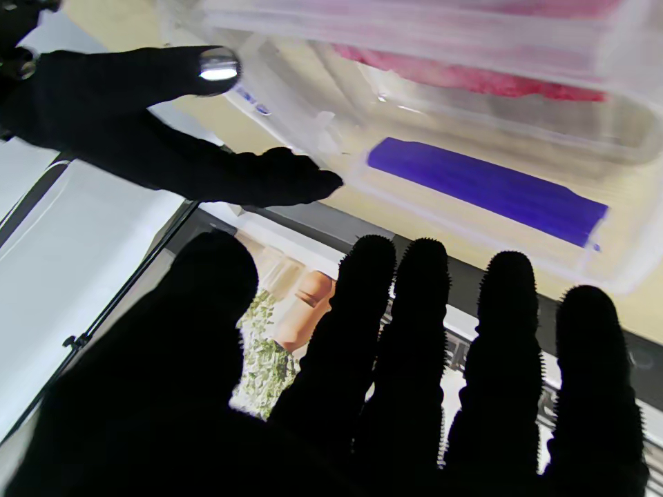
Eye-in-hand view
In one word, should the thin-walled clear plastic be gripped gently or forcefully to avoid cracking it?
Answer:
Gently
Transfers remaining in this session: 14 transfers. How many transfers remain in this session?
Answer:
14 transfers
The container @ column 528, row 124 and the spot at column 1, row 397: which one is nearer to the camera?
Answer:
The container @ column 528, row 124 is in front.
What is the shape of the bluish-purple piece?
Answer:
A long, narrow strip
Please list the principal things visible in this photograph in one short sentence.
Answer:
Black gripper fingers, clear plastic containers, a pink-red item, a bluish-purple strip, a pale tabletop and a thin black pole are visible.
